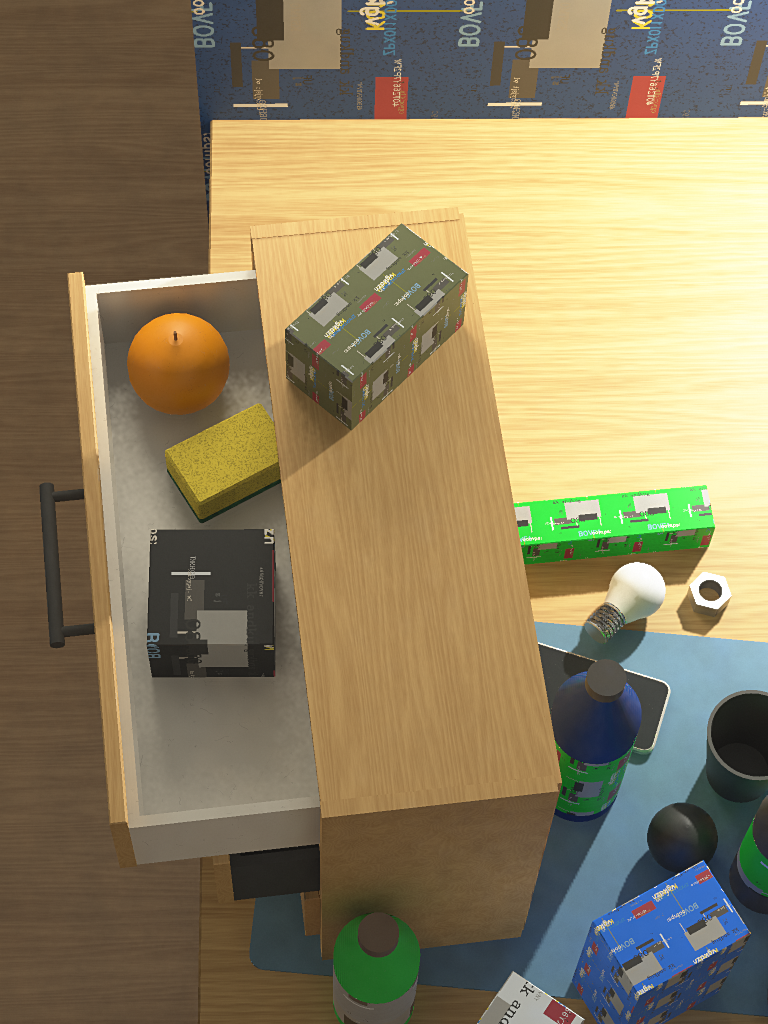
Range to the bulb at (627, 600)? Answer in meters. Return JSON.
=> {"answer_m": 1.94}
What's the extra depth of the spot at pixel (304, 158) beyond the box at (375, 326)? Answer in meters. Return JSON.
=> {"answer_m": 0.57}
What's the depth of the sponge at (226, 463) in this frame? Answer in meters. Return JSON.
=> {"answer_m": 1.74}
So how far away from us is the bottle at (593, 738) in this picture? Answer in meters. Return JSON.
=> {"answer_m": 1.75}
Checking: how far is the spot at pixel (601, 747) from my camera right now? Answer in meters. Return JSON.
=> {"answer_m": 1.75}
